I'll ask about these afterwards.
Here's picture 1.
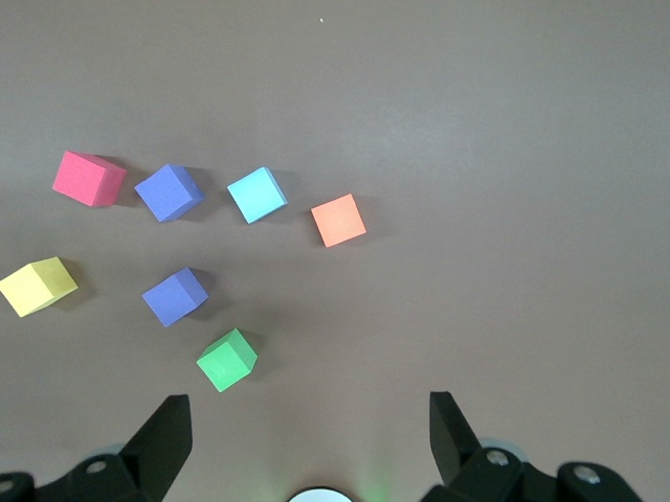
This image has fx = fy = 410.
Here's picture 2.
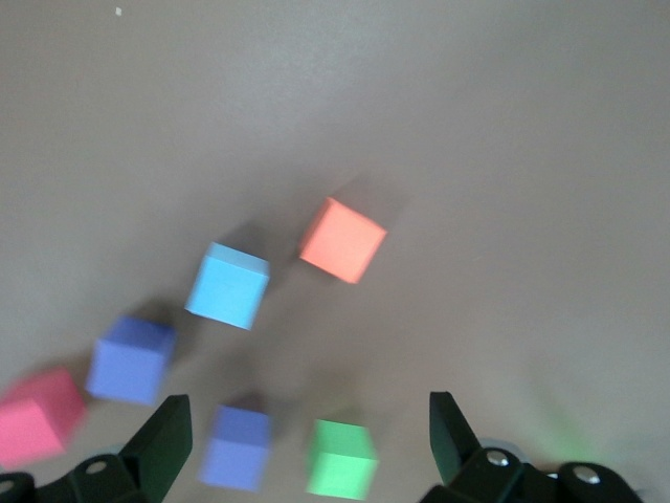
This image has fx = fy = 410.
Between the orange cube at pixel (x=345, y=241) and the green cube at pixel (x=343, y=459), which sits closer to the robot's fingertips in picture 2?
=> The orange cube.
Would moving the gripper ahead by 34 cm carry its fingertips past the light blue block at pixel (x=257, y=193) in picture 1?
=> No.
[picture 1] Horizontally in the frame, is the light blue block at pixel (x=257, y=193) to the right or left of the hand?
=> Left.
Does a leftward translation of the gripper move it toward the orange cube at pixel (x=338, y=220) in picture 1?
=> No.
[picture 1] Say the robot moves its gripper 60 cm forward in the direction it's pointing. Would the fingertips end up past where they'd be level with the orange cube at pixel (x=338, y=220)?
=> Yes.
